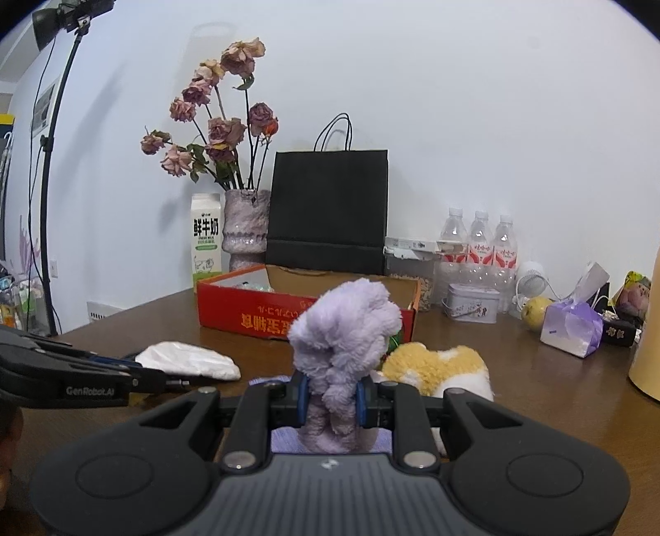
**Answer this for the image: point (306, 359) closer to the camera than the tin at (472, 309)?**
Yes

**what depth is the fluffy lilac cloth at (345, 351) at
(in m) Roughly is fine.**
Around 0.11 m

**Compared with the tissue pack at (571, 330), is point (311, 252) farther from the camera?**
Yes

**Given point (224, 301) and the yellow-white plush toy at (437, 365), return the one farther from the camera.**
Point (224, 301)

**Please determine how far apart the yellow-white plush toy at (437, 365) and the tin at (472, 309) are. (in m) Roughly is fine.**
Around 0.36 m

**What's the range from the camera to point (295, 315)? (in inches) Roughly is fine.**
Around 16 in

